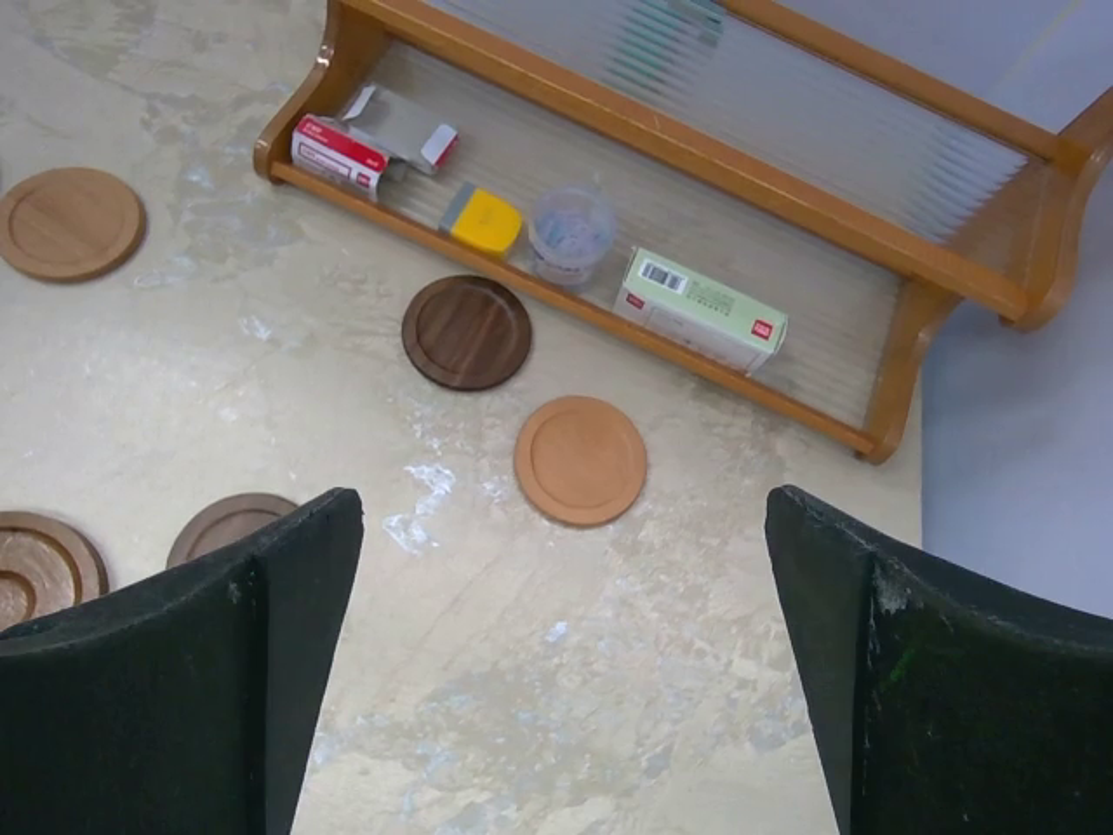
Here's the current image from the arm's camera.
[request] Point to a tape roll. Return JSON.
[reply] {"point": null}
[request] What distance is the rack @ <905, 366> from the camera at, in cm? Return JSON.
[reply] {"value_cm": 49.3}
[request] I'm about to grab the green-white box. How wide is it, in cm? Return JSON.
[reply] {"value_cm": 4.8}
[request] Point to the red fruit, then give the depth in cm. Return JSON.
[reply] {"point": null, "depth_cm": null}
[request] Give a pixel on the yellow block, and its distance along the optical axis in cm. Return JSON.
[reply] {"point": [487, 221], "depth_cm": 49.0}
